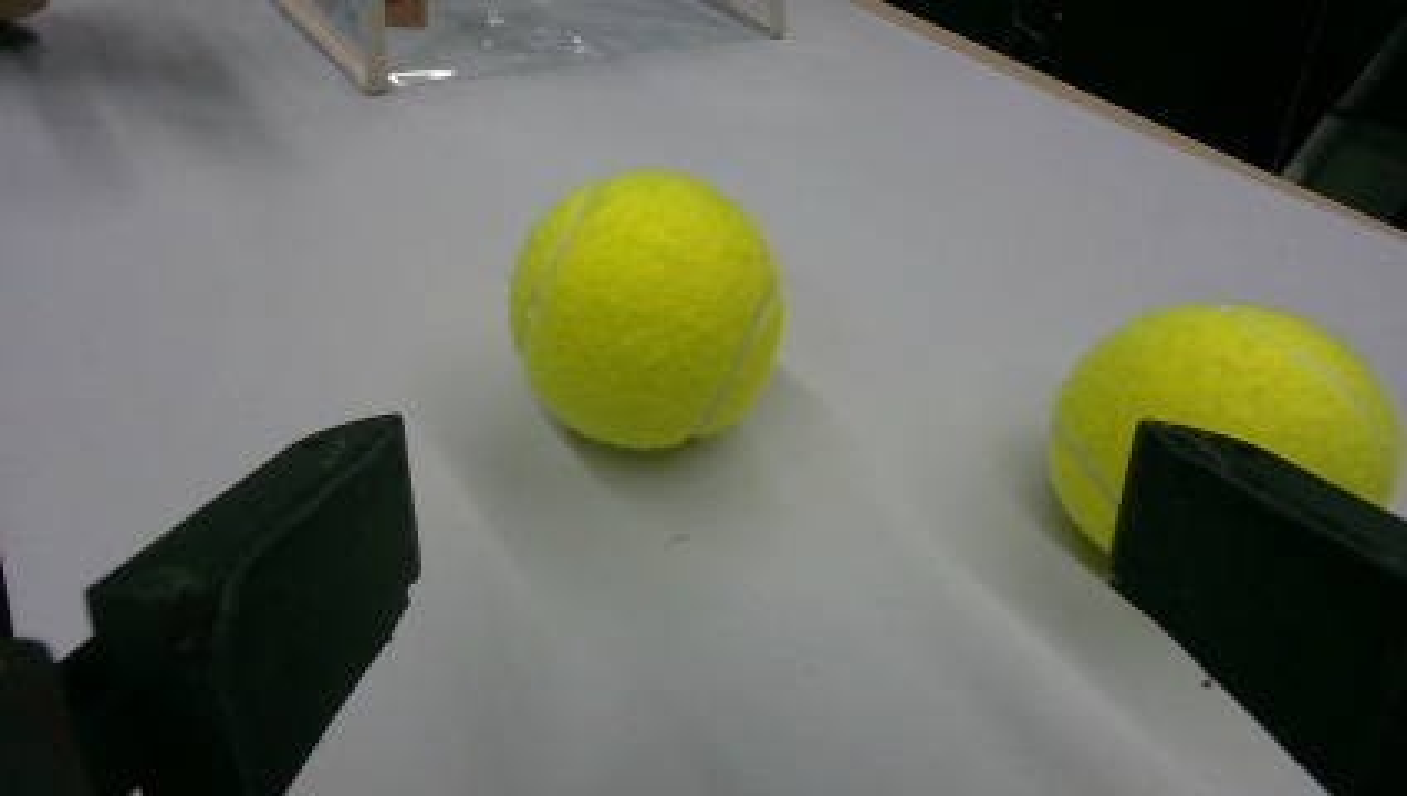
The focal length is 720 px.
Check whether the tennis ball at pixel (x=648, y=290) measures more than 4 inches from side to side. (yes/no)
No
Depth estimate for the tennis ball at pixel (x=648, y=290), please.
Close to 14.7 centimeters.
